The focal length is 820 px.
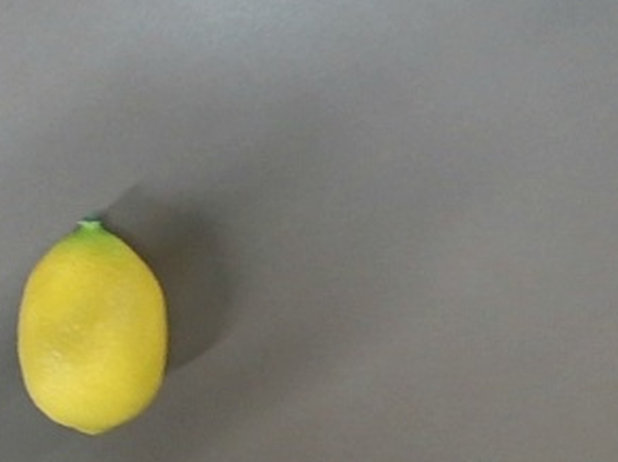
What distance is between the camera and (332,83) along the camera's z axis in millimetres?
369

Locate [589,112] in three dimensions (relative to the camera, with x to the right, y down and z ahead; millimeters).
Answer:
(129, -55, 385)

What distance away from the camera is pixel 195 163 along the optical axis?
0.37m

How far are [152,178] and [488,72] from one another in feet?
0.53

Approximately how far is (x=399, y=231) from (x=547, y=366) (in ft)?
0.33

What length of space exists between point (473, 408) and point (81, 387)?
7.63 inches

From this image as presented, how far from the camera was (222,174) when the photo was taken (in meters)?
0.37

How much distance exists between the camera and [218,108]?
36.7 cm

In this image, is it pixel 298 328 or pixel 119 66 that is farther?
pixel 298 328

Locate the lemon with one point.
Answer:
(91, 332)

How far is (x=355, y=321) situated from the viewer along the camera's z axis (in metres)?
0.40

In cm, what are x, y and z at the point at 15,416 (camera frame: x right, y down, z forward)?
(-14.3, 9.1, 39.2)

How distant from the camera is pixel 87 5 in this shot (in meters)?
0.35

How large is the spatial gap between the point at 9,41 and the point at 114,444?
199 millimetres

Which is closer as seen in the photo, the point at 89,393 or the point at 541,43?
the point at 89,393

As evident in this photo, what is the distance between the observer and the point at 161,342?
35.4 cm

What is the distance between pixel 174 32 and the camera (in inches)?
14.05

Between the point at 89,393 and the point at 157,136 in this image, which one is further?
the point at 157,136
